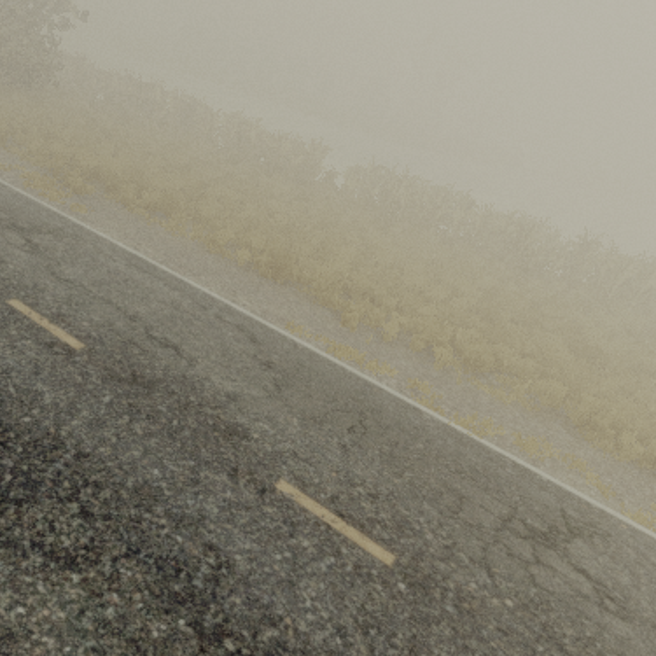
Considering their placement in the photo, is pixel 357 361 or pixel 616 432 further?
pixel 616 432

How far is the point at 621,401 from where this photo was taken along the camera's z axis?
495 inches

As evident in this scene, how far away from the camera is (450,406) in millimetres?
10255

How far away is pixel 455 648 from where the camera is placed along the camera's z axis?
5.44 meters

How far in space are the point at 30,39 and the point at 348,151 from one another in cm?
2217

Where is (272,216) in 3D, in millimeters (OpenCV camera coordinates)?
(-1779, -3427, 16938)

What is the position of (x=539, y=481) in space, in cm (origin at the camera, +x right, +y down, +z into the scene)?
(301, 224, 867)

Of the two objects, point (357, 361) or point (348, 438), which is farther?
point (357, 361)

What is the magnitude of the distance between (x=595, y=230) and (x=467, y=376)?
105 ft

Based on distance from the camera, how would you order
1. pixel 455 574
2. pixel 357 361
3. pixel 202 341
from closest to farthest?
pixel 455 574
pixel 202 341
pixel 357 361

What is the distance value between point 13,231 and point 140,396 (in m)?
5.72

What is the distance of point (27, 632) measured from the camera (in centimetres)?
419

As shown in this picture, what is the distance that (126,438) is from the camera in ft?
20.9

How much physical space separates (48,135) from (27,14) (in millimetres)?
9211

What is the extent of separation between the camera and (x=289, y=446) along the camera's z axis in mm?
7255

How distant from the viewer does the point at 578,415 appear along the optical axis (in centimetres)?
1098

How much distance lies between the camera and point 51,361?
715cm

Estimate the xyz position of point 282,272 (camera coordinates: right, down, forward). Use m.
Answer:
(-1.11, -1.30, 12.87)

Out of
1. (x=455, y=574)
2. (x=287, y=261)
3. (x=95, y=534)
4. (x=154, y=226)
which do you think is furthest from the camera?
(x=154, y=226)

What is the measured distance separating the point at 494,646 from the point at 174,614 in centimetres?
306

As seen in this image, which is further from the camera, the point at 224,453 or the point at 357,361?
the point at 357,361
